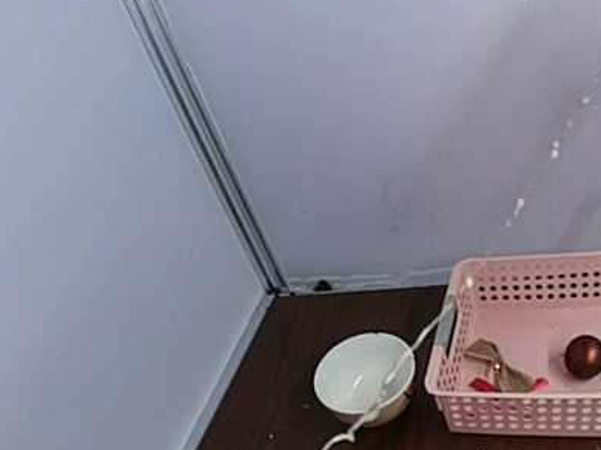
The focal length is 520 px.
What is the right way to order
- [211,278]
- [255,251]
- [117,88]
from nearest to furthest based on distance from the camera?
1. [117,88]
2. [211,278]
3. [255,251]

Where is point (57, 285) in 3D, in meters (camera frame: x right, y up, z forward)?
(-0.262, -0.064, 0.516)

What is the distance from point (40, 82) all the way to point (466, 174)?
1.815 feet

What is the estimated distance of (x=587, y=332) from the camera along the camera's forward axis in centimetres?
55.1

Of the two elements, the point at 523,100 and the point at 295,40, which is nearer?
the point at 523,100

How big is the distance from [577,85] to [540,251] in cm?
26.1

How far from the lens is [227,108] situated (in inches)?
29.29

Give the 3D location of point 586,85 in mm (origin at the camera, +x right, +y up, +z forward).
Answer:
(354, 175, 564)

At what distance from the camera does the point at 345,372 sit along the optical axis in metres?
0.597

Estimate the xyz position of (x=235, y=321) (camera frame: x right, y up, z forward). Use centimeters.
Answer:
(-10.3, -15.1, 80.0)

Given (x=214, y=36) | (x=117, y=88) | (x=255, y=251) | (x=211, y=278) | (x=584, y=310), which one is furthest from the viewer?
(x=255, y=251)

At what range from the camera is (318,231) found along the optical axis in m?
0.828

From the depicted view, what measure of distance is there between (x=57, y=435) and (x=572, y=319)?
613mm

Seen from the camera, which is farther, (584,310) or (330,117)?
(330,117)

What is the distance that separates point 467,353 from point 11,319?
20.06 inches

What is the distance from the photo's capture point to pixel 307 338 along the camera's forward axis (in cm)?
73.6

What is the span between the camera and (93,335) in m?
0.550

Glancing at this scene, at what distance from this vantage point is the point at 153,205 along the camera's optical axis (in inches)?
26.36

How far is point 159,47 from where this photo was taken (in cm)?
68.9

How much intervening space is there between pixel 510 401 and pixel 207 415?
41.4 centimetres

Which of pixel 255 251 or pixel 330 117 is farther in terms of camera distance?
pixel 255 251

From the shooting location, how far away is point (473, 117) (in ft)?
2.103

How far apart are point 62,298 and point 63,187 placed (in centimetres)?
12.4
